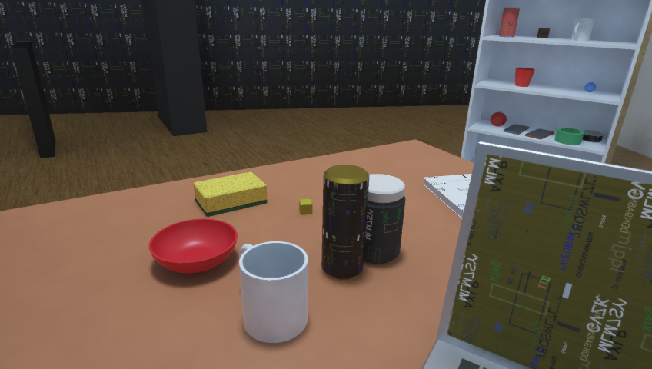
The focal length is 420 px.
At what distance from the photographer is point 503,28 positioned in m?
1.830

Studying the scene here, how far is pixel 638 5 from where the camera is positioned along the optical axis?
1.661 meters

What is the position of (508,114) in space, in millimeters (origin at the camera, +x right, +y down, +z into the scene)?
(910, -347, 2069)

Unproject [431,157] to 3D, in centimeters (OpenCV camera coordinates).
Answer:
(23.6, -6.1, 92.9)

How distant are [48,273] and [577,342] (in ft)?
1.880

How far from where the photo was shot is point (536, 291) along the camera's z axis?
1.161 ft

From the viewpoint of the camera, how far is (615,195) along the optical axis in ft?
1.036

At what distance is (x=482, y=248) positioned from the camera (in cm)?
37.2

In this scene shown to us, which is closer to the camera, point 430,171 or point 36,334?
point 36,334

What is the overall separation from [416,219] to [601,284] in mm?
338

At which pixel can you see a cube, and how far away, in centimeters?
(305, 207), 65.7 centimeters

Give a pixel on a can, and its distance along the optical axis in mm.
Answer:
[344, 221], 473 mm

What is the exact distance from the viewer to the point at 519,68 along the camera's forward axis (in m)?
1.905

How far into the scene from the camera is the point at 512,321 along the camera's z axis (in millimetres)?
367

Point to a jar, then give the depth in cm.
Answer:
[384, 218], 50.9 cm

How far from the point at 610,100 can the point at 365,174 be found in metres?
1.626

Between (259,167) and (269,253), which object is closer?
(269,253)

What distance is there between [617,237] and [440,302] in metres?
0.205

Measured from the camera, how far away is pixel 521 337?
36.5cm

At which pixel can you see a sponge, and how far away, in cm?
[230, 193], 65.5 cm

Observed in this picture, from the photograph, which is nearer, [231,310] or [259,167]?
[231,310]
